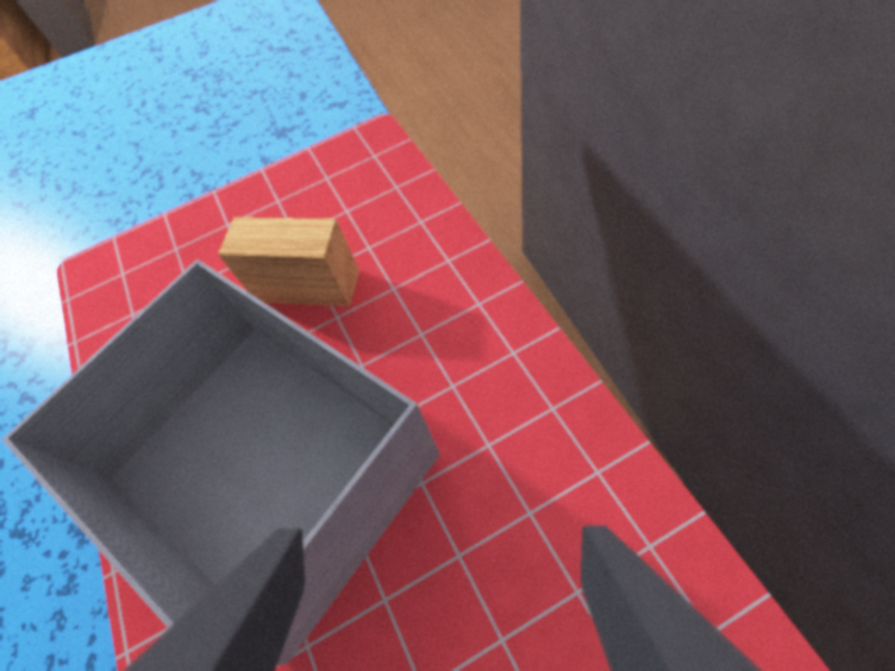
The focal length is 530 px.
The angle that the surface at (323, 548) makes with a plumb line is 0 deg.
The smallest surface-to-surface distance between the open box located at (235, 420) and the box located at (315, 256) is 0.9 inches.
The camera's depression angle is 59 deg.
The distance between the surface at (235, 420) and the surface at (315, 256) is 4.9 inches.
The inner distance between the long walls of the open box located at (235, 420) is 5.3 inches.
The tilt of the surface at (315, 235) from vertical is 90 deg.
